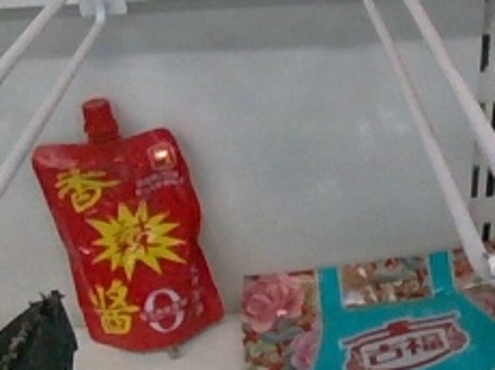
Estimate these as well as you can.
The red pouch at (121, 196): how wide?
around 88 millimetres
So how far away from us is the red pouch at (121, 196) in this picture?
around 547 millimetres
